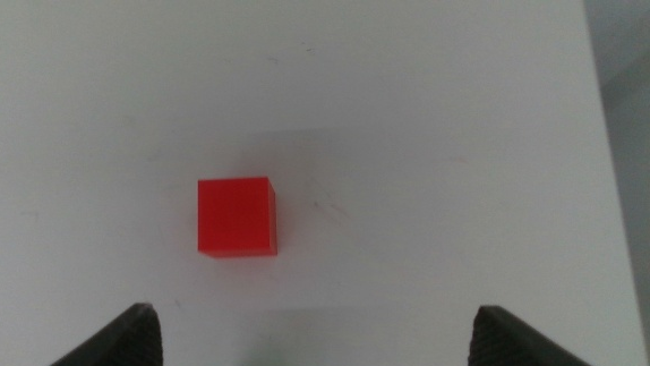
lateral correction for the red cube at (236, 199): Left
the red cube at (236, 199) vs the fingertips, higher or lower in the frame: Higher
